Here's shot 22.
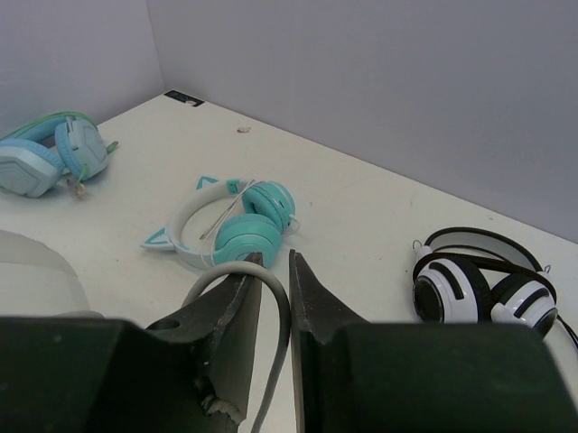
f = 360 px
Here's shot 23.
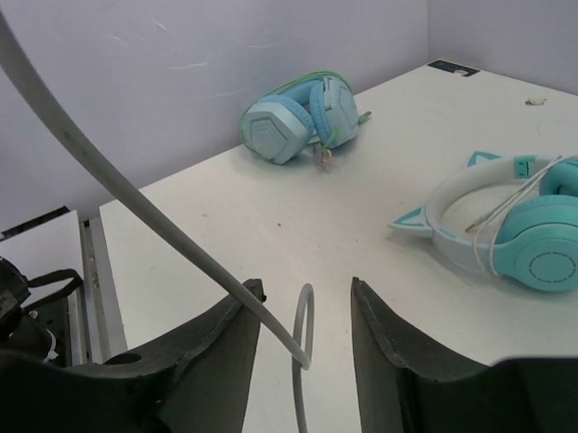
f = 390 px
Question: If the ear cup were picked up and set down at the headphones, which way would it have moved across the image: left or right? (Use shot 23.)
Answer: left

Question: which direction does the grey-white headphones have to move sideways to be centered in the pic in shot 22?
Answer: left

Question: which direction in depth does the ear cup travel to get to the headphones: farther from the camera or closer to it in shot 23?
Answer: farther

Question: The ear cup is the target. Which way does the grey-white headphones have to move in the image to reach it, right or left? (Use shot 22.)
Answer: left

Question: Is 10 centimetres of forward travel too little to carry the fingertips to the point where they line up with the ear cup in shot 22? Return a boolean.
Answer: true

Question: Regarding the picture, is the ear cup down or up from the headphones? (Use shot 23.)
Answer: down

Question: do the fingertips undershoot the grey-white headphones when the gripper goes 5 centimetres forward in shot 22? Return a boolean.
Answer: true

